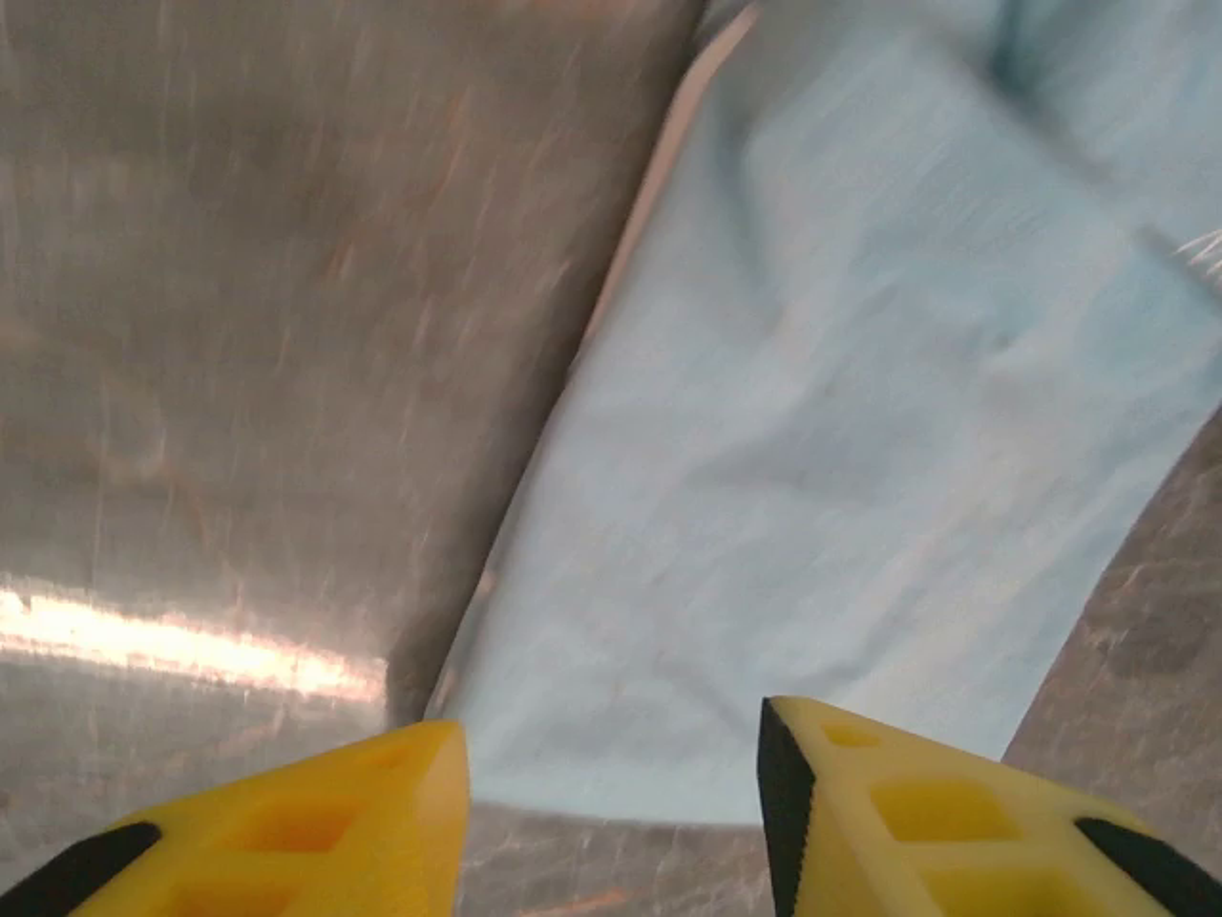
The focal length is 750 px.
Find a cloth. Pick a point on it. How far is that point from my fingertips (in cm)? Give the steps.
Where the fingertips would meet: at (611, 738), depth ≈ 9.4 cm
Cloth: at (898, 371), depth ≈ 19.3 cm
Ahead = object depth − fingertip depth = 19.3 − 9.4 = 9.9 cm
Right of the fingertips ≈ 7.5 cm
Down from the fingertips ≈ -5.8 cm
Distance = √(ahead² + right² + down²) = √(9.9² + 7.5² + (-5.8)²) = 13.7 cm
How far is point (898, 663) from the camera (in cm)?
23.2
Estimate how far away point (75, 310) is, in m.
0.132
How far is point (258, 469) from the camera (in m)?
0.154
